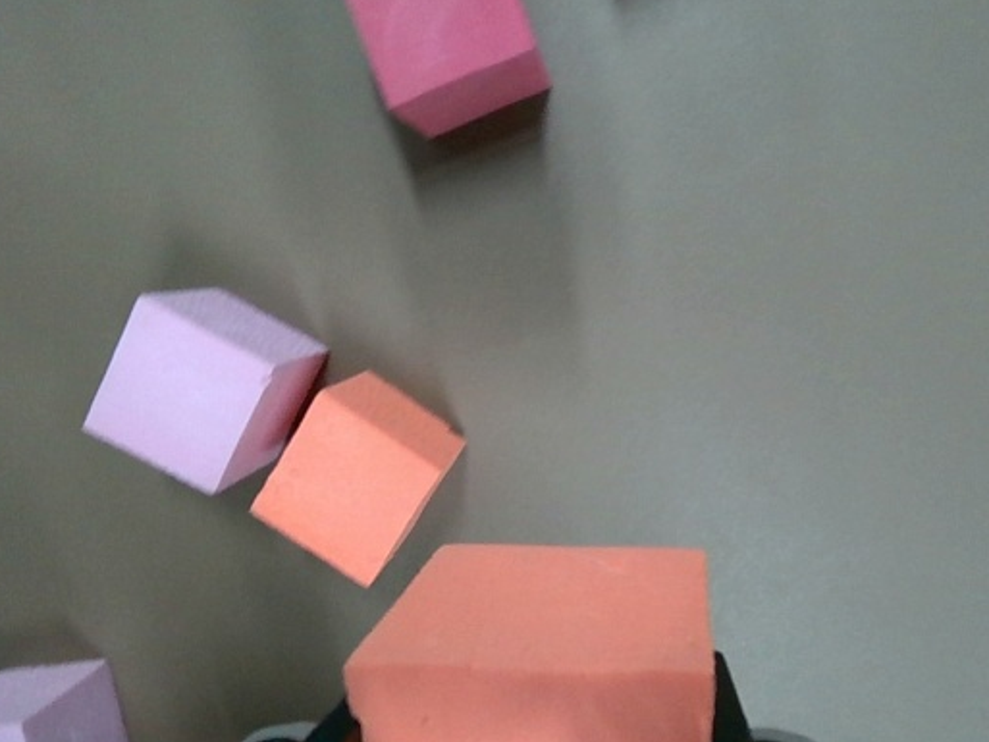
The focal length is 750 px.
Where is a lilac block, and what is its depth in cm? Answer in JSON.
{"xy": [209, 380], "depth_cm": 30.0}
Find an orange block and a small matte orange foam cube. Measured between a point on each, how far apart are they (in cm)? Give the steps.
Orange block: pixel (534, 689), depth ≈ 11.8 cm
Small matte orange foam cube: pixel (353, 478), depth ≈ 30.7 cm
Gap across the image ≈ 9.3 cm
Depth gap = 30.7 - 11.8 = 18.9 cm
Total distance = √(gap across the image² + depth gap²) = √(9.3² + 18.9²) = 21.1 cm
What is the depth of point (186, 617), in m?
0.384
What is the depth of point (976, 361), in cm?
35.0
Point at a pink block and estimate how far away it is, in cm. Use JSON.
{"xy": [444, 26], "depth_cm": 26.9}
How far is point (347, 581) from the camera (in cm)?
37.9
